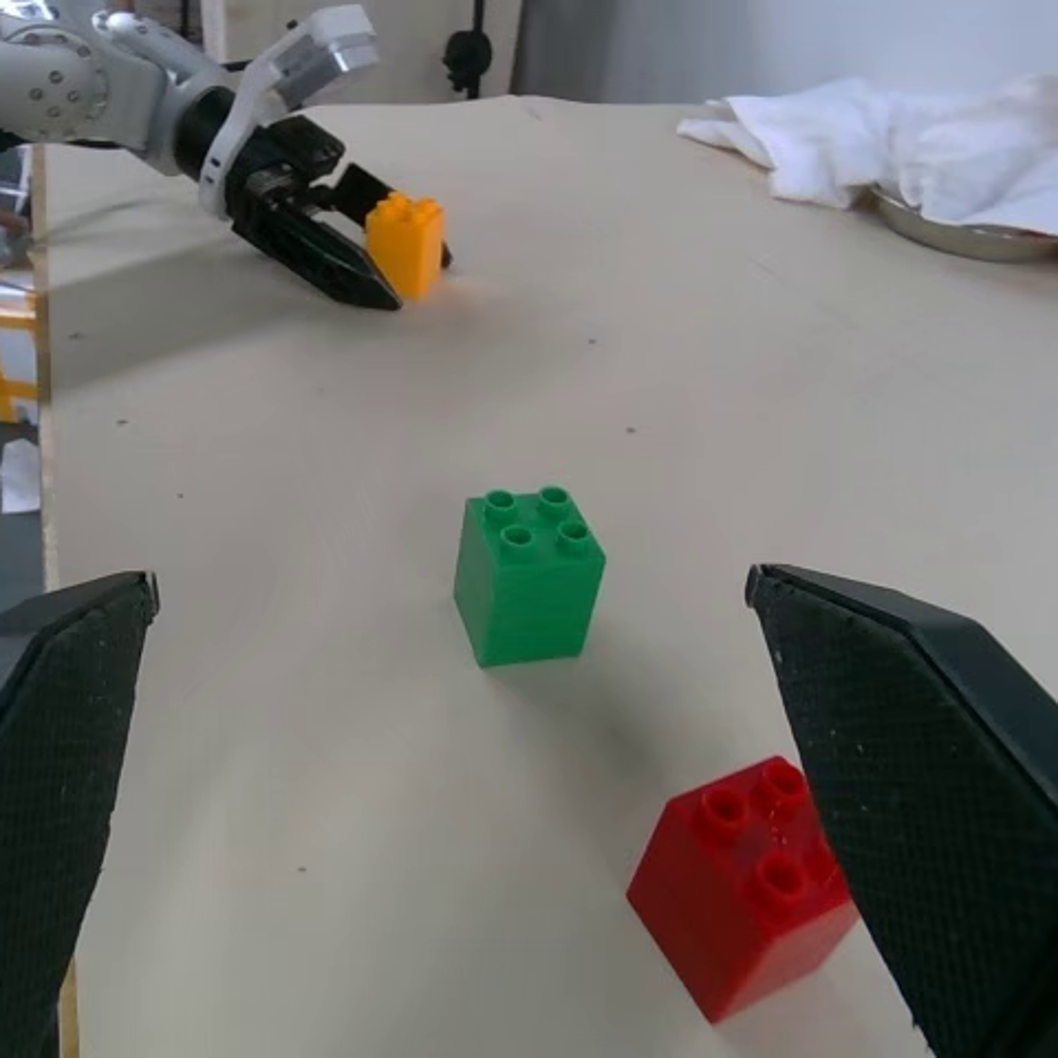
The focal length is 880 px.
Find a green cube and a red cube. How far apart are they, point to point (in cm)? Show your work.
Green cube: pixel (530, 552), depth ≈ 22.9 cm
Red cube: pixel (741, 898), depth ≈ 15.7 cm
Gap across the image ≈ 6.7 cm
Depth gap = 22.9 - 15.7 = 7.2 cm
Total distance = sqrt(gap across the image^2 + depth gap^2) = sqrt(6.7^2 + 7.2^2) = 9.8 cm
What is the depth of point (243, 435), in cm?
33.0
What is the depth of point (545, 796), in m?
0.213
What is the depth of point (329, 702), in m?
0.232
